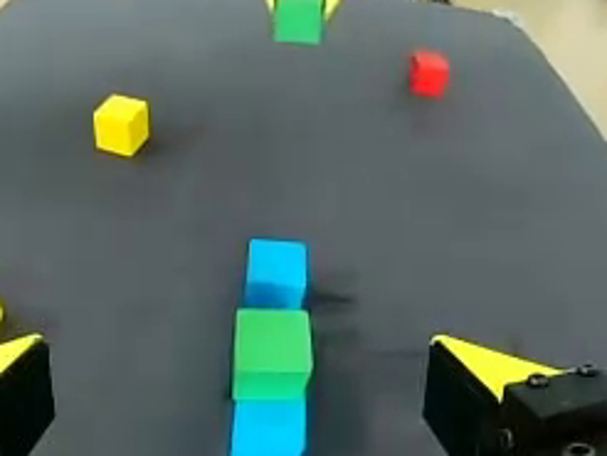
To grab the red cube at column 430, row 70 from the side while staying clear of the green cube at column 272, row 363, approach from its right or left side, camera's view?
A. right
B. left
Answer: A.
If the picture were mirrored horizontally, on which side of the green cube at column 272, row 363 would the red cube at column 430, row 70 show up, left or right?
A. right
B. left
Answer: B.
